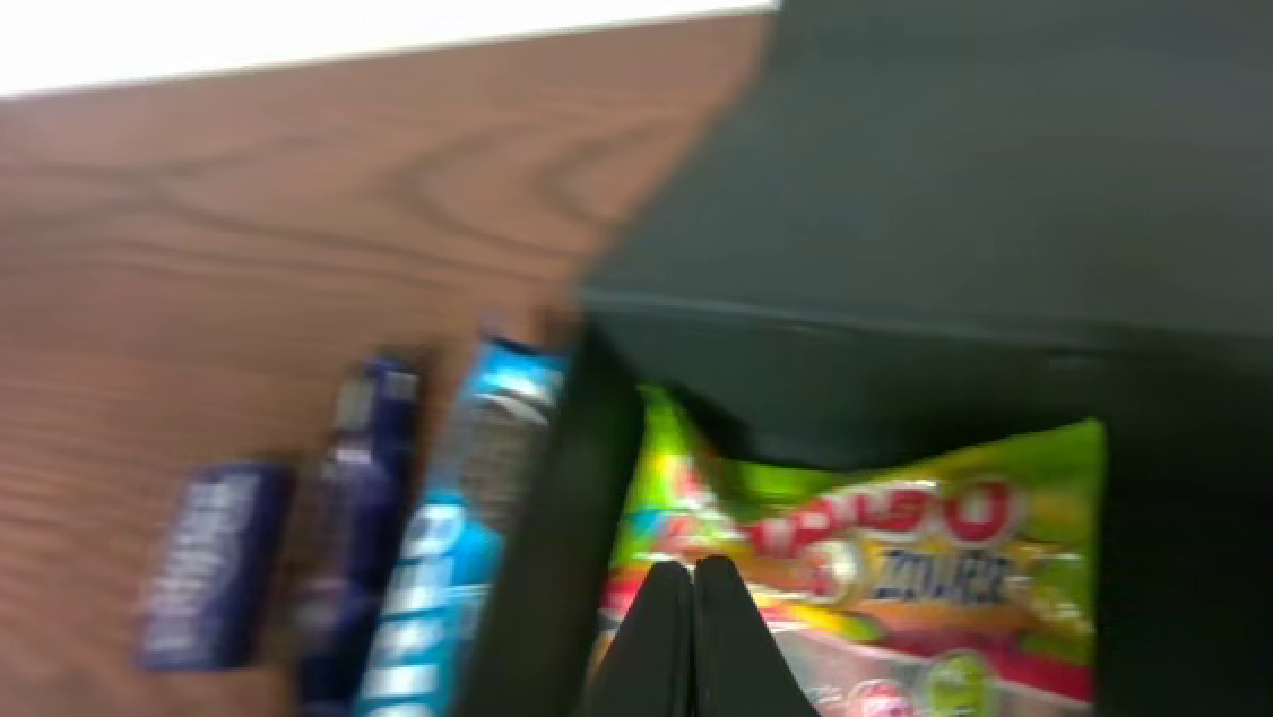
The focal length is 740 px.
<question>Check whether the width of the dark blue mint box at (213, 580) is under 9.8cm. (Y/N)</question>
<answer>Y</answer>
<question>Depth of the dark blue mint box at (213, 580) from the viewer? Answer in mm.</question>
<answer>271mm</answer>
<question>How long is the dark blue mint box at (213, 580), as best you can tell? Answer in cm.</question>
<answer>7.5cm</answer>
